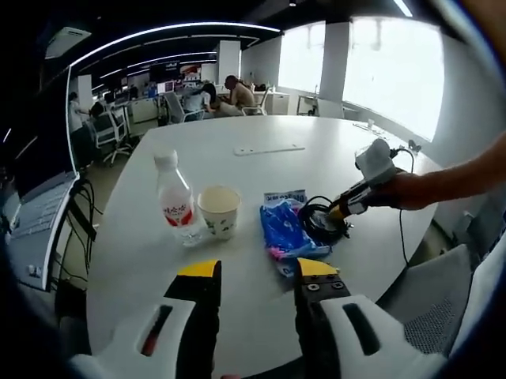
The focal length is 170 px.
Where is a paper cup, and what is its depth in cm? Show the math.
Pixel: (218, 203)
Opposite edges: (213, 234), (222, 186)
Size in the image = √((222 - 213)² + (234 - 186)²) = 49 px
Actual size ≈ 8.7 cm
Distance = focal length · actual size / size in the image = 170 · 8.7 / 49 = 30.2 cm
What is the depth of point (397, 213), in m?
0.363
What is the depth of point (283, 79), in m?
3.881
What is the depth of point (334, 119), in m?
1.349
